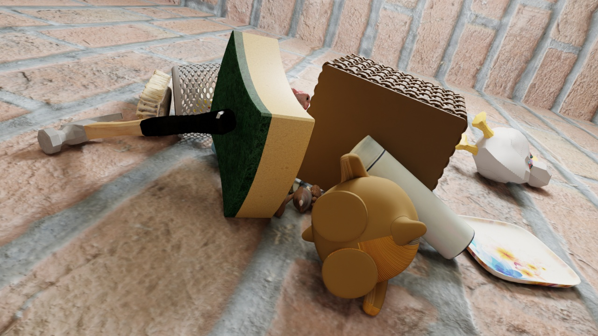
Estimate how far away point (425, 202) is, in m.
0.65
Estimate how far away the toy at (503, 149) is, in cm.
110.5
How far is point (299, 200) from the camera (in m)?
0.69
